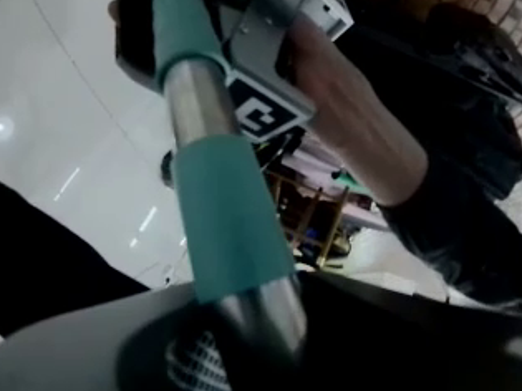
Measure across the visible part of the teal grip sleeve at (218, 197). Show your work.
Physical size ≈ 5.8 cm
Edges: (199, 140), (248, 289)
Size in the image = √((248 − 199)² + (289 − 140)²) = 157 px
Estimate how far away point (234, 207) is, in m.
0.088
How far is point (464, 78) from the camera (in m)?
0.541
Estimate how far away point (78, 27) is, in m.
0.409
